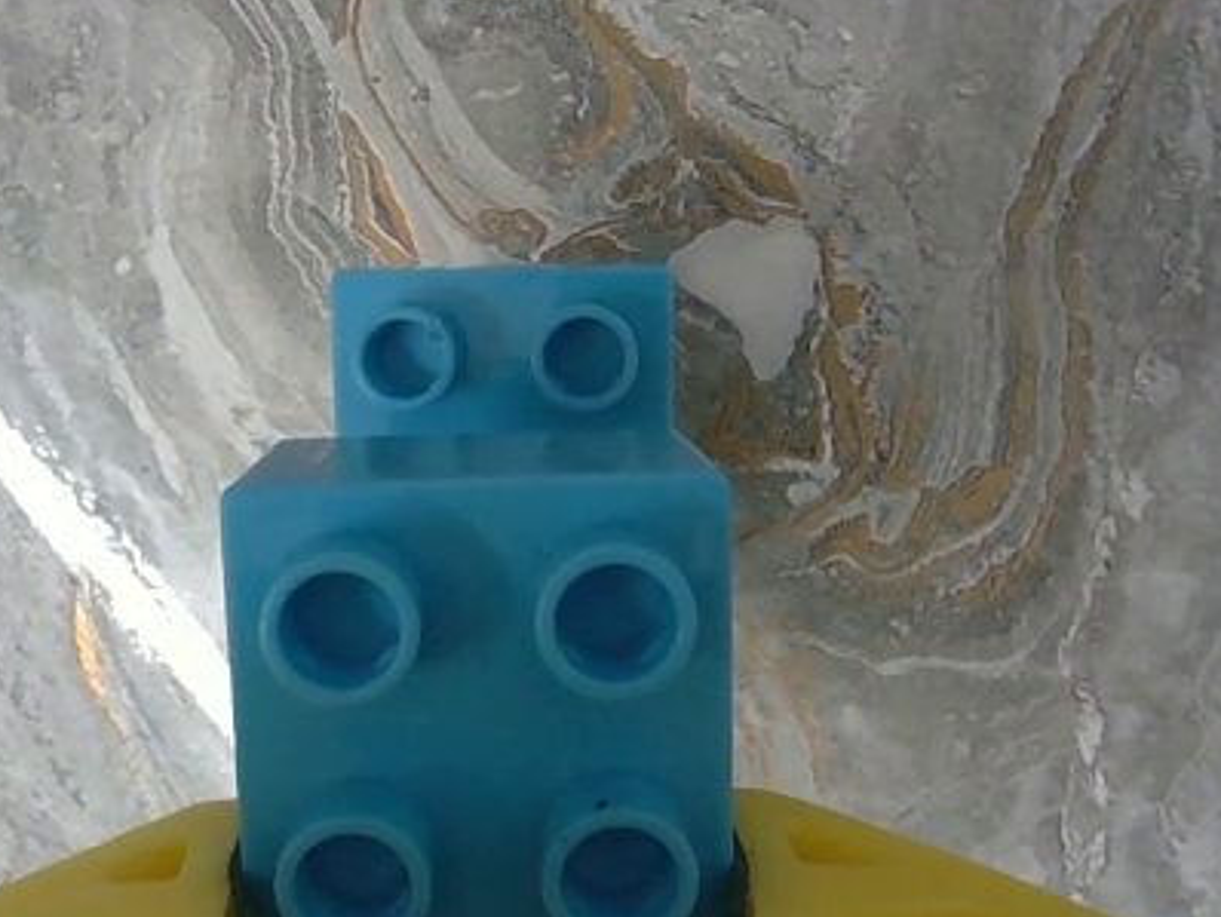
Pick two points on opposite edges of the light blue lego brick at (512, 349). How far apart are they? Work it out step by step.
Physical size ≈ 2.9 cm
Opposite edges: (336, 354), (671, 345)
Size in pixels = sqrt((671 - 336)^2 + (354 - 345)^2) = 335 px
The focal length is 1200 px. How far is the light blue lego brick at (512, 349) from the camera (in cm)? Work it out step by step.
Distance = focal length * physical size / size in pixels = 1200 * 2.9 / 335 = 10.4 cm
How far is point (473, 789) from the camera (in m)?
0.077
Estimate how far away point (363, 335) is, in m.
0.102
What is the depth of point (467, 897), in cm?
7.8
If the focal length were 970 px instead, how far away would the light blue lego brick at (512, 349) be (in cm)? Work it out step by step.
Distance = focal length * physical size / size in pixels = 970 * 2.9 / 335 = 8.4 cm
